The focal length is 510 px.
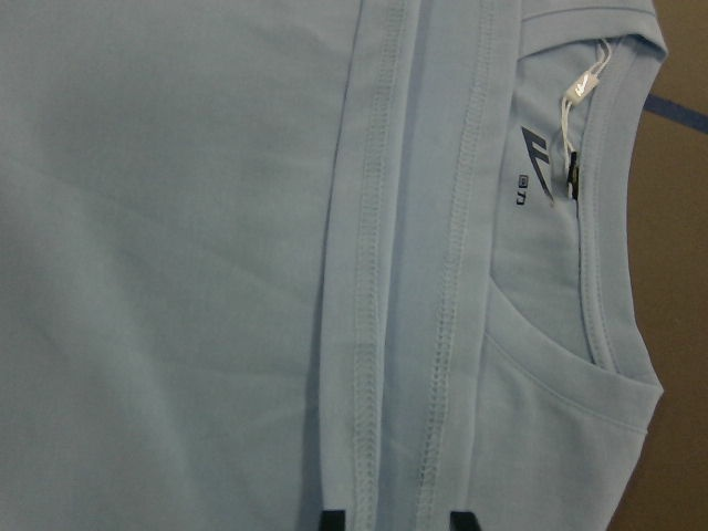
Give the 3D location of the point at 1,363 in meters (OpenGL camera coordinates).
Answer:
(-0.115, -0.032, -0.165)

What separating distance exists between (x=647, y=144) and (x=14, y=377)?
271 mm

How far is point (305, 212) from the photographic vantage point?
19.7cm

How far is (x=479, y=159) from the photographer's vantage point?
214 millimetres

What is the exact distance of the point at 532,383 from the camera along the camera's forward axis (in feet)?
0.644

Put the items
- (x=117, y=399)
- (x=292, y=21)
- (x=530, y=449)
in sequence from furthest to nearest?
1. (x=292, y=21)
2. (x=530, y=449)
3. (x=117, y=399)

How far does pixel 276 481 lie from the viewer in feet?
0.561

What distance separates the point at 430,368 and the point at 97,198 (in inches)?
5.35

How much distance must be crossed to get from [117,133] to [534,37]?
0.185 m

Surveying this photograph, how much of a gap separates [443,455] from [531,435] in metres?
0.036

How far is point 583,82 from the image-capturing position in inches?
9.23

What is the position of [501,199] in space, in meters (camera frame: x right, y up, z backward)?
(0.061, 0.027, -0.214)

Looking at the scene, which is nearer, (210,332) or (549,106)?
(210,332)

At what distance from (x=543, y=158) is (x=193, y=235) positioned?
0.150 metres

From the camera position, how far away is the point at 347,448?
177 mm

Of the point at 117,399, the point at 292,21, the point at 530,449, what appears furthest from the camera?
the point at 292,21

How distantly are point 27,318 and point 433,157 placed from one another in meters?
0.160

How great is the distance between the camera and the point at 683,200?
23.2 centimetres

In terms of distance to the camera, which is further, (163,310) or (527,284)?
(527,284)

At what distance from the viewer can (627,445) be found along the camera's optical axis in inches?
7.69

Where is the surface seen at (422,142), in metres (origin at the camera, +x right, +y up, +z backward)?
(0.028, 0.051, -0.213)

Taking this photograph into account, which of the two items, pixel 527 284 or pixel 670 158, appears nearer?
pixel 527 284

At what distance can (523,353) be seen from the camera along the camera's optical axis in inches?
7.83
